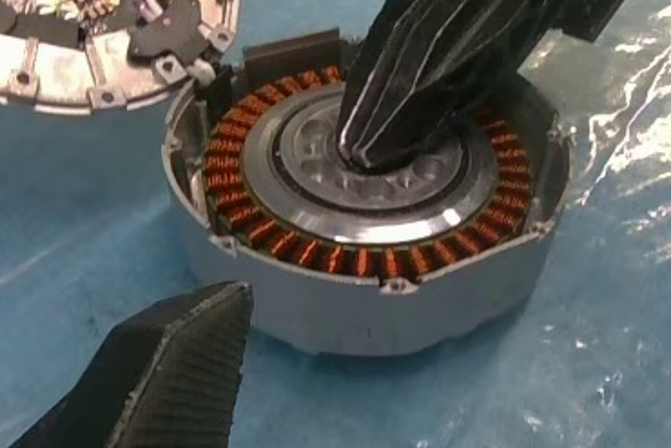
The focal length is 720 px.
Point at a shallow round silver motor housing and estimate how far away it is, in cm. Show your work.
Position in the image: (318, 254)
Endpoints: (164, 154), (548, 248)
Apparent span = sqrt((548 - 164)^2 + (248 - 154)^2) = 395 px
Physical span ≈ 8.4 cm
Distance from the camera = focal length * physical span / apparent span = 720 * 8.4 / 395 = 15.3 cm
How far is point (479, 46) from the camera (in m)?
0.152
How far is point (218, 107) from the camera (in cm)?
17.7
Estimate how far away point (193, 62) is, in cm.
17.1
